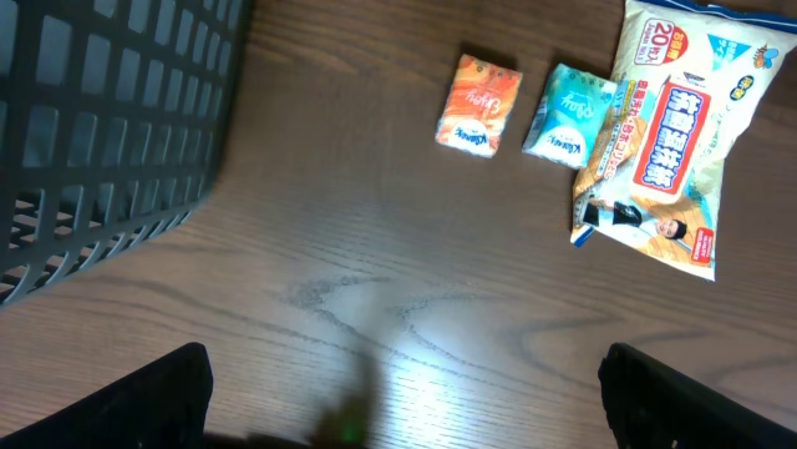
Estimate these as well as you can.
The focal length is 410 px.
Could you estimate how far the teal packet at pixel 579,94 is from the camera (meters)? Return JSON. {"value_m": 0.326}
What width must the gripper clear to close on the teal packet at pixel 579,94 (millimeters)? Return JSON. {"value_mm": 51}
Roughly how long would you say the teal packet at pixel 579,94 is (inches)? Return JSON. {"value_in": 2.9}
